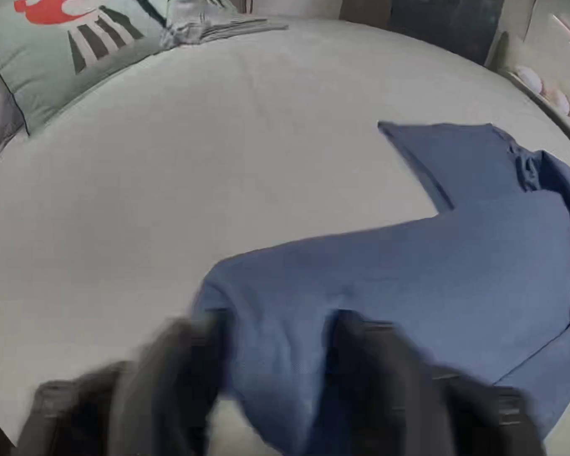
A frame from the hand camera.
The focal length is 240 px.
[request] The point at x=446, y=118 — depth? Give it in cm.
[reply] about 25.4 centimeters
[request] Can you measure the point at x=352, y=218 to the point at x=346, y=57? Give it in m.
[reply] about 0.396 meters
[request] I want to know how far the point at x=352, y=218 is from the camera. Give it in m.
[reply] about 0.153 meters
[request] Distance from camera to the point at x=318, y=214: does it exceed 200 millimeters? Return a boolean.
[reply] false
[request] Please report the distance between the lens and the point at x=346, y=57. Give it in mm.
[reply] about 372 millimeters
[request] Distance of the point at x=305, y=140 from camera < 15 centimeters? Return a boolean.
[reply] false
